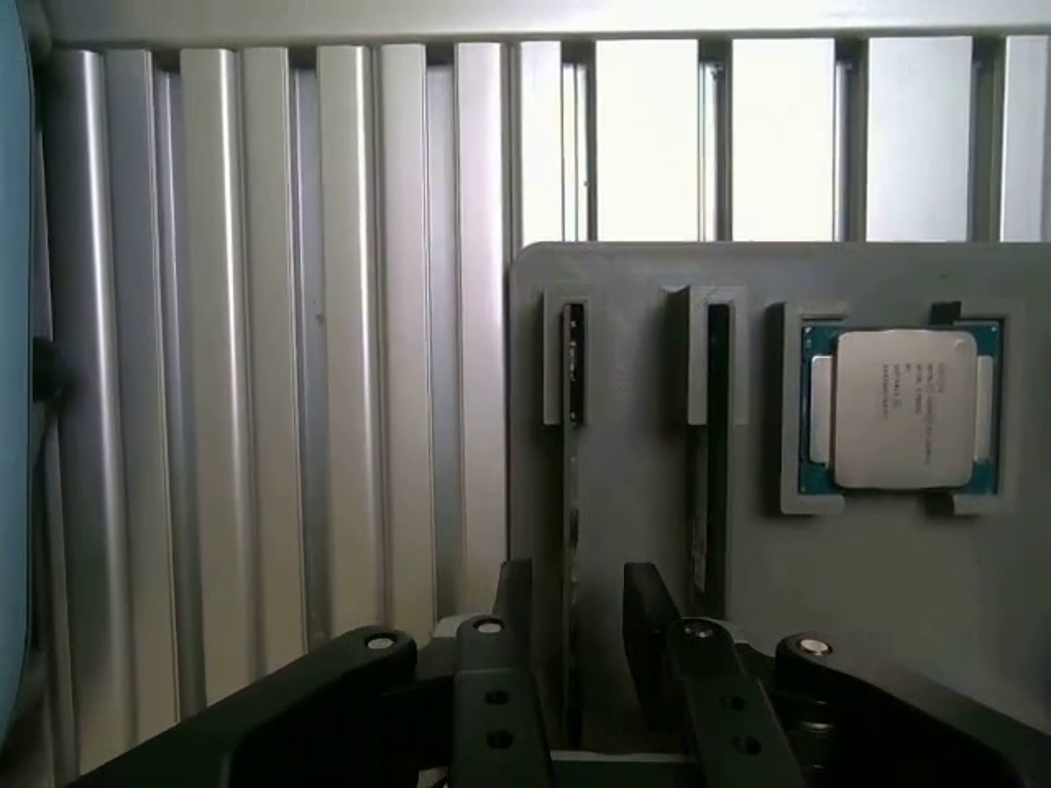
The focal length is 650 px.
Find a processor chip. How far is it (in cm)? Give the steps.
Position in the image: (907, 398)
Edge pixels: (902, 490), (907, 331)
Apparent size = sqrt((907 - 902)^2 + (490 - 331)^2) = 159 px
Physical size ≈ 4.2 cm
Distance = focal length * physical size / apparent size = 650 * 4.2 / 159 = 17.2 cm
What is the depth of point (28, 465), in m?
0.16
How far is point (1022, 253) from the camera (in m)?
0.18
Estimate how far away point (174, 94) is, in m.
0.19
